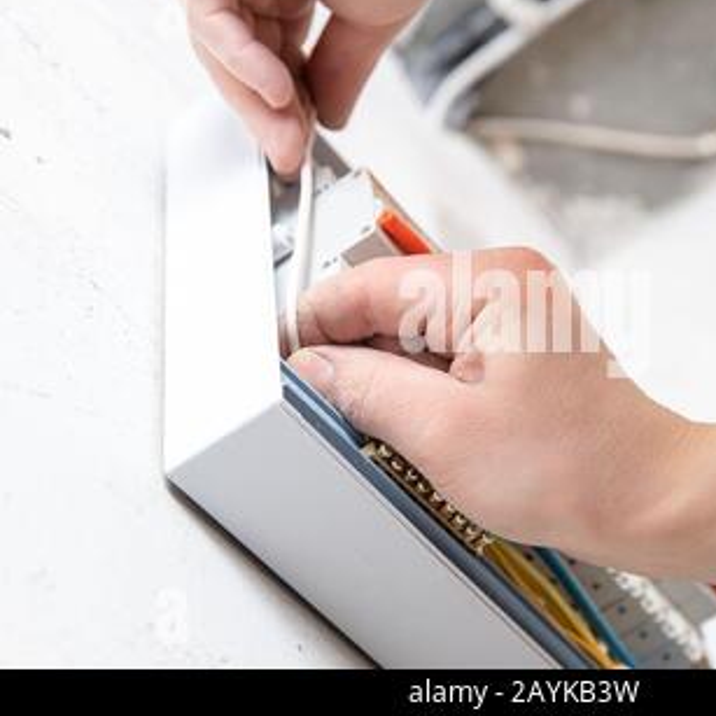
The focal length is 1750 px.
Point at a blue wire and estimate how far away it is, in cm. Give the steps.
Position in the image: (586, 605)
Endpoints: (542, 549), (635, 668)
Size in pixels = sqrt((635 - 542)**2 + (668 - 549)**2) = 151 px
True size ~ 7.0 cm
Depth = focal length * true size / size in pixels = 1750 * 7.0 / 151 = 81.1 cm
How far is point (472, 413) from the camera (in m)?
0.683
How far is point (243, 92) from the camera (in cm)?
78.2
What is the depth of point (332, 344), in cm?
74.0
